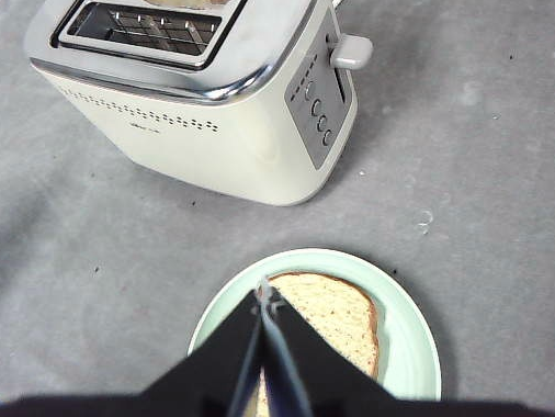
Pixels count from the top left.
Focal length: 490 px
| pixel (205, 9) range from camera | 367 mm |
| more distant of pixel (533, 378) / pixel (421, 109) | pixel (421, 109) |
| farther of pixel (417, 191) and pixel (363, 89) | pixel (363, 89) |
